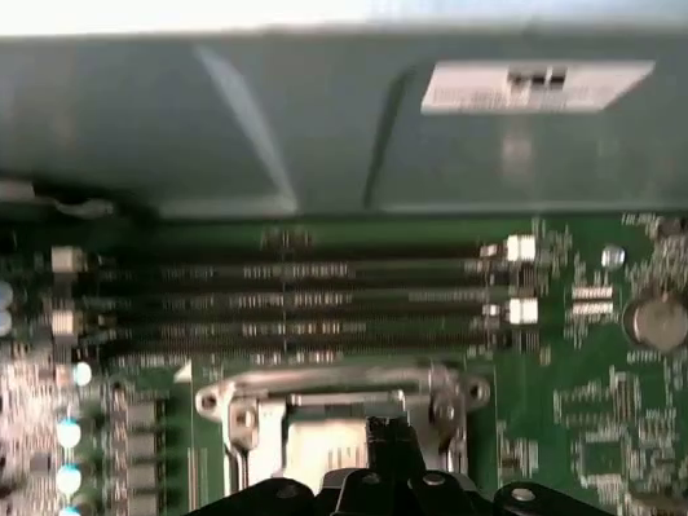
The camera depth at the surface at x=84, y=192 is 159 mm.
The z-distance from the camera to the surface at x=459, y=69 is 69 mm.
The camera is separated from the surface at x=569, y=396 by 182 mm.
Between the surface at x=9, y=441 and the surface at x=80, y=158, the one lying at greater depth is the surface at x=9, y=441.
Seen from the camera, the surface at x=96, y=389 lies at a depth of 182 mm.
In the real scene, the surface at x=80, y=158 and the surface at x=459, y=69 are separated by 93 mm, point to point.
The surface at x=110, y=492 has a depth from the camera of 180 mm.
The surface at x=9, y=441 lies at a distance from the surface at x=96, y=389 of about 35 mm.
